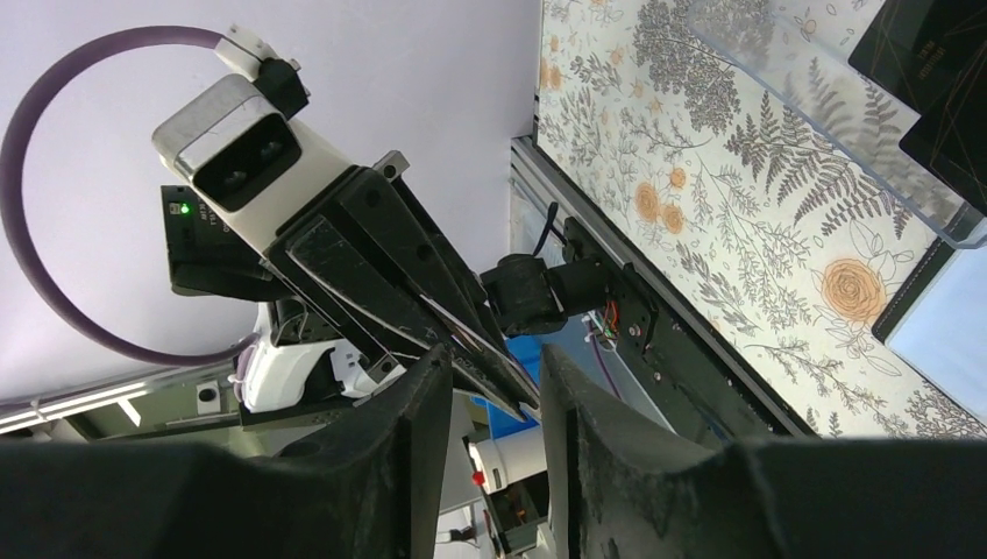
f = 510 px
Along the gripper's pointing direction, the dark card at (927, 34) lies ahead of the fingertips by 161 mm.
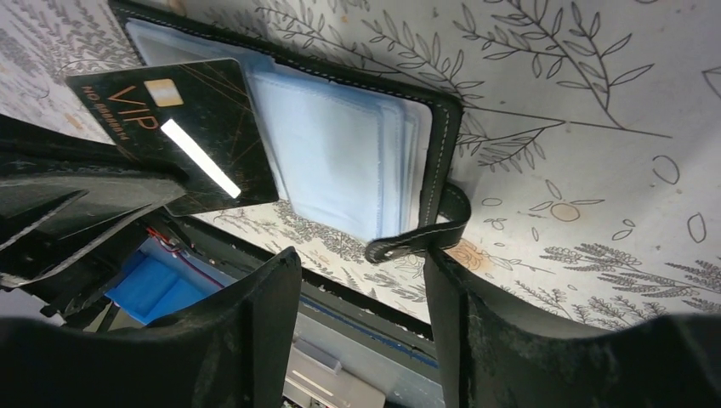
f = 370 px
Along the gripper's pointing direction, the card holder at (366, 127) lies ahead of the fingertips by 23 mm.
